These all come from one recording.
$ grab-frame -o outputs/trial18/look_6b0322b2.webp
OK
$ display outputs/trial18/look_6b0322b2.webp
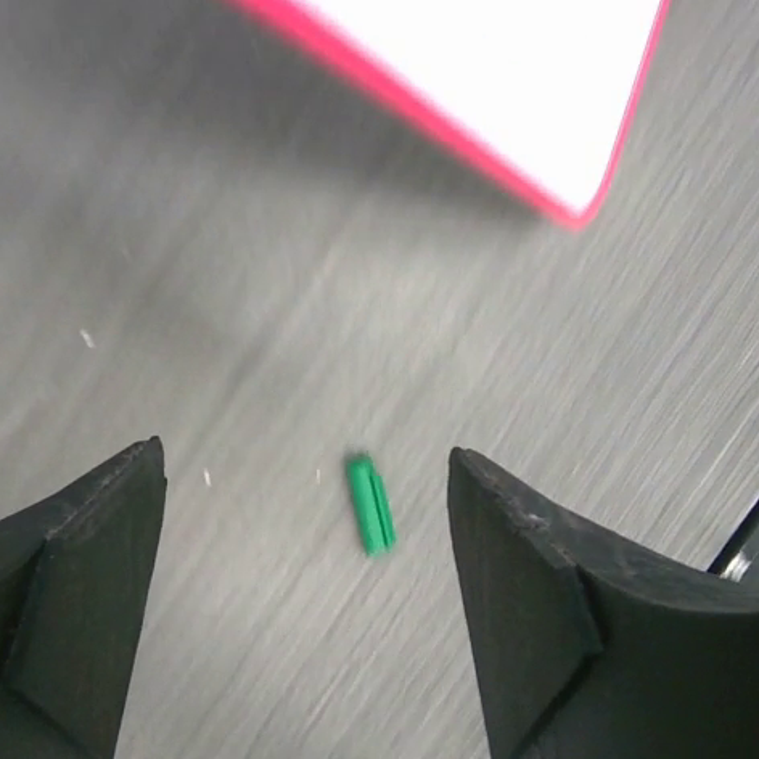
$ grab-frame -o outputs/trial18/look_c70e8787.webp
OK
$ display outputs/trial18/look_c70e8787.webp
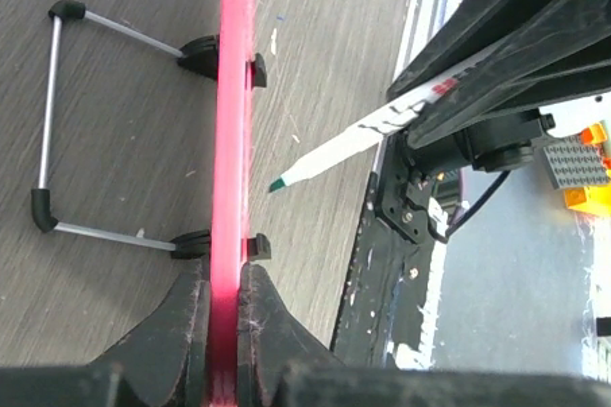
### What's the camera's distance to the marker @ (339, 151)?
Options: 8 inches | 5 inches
8 inches

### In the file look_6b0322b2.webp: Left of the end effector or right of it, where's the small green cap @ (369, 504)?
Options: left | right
right

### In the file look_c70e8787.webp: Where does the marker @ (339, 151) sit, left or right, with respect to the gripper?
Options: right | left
right

